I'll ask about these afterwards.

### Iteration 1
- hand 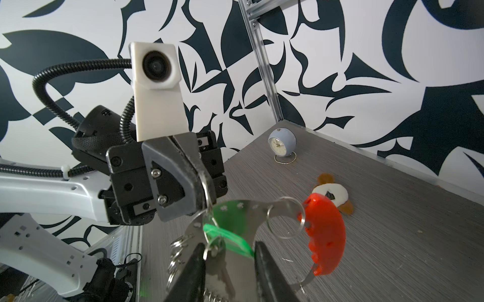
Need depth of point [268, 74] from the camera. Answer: 70.6 cm.
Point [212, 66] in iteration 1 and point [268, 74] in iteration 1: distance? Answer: 23.6 cm.
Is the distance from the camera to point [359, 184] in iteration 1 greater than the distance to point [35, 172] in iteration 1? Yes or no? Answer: Yes.

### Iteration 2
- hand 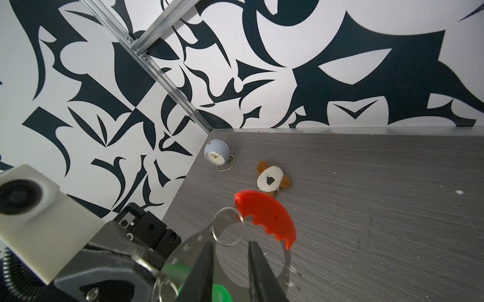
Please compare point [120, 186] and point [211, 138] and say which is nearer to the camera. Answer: Point [120, 186].
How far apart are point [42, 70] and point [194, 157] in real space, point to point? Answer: 54.8 cm.

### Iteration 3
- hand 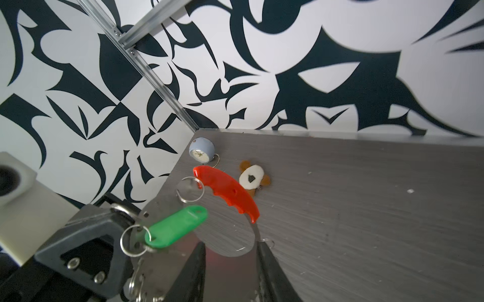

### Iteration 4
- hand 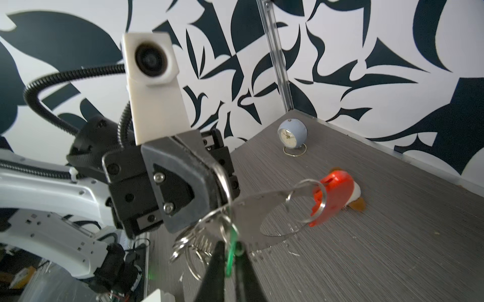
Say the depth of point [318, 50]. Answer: 50.0 cm.
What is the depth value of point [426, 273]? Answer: 27.1 cm.
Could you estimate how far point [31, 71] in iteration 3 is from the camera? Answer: 45.1 cm.

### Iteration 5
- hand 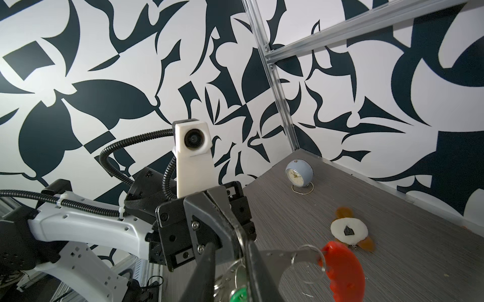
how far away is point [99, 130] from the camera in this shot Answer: 58.5 cm.
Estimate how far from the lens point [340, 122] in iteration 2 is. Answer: 45.9 cm.
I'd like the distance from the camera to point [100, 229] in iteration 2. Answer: 14.3 cm.
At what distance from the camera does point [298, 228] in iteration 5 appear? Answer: 49.9 cm.
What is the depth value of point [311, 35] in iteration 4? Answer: 49.7 cm.
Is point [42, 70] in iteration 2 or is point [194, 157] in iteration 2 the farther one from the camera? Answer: Point [194, 157] in iteration 2.
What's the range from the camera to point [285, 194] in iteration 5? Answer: 62.3 cm.
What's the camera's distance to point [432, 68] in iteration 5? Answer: 30.5 cm.
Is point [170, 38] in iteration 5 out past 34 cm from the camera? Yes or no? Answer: Yes.
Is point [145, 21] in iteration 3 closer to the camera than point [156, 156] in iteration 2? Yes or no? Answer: Yes.
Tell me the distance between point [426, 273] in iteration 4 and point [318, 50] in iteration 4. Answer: 52.2 cm.
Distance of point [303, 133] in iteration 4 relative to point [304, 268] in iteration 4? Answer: 32.8 cm.
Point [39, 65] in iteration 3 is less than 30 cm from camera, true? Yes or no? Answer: No.
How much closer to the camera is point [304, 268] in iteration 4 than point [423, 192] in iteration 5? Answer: 7.7 cm.
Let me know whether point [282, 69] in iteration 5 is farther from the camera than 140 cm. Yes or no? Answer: No.
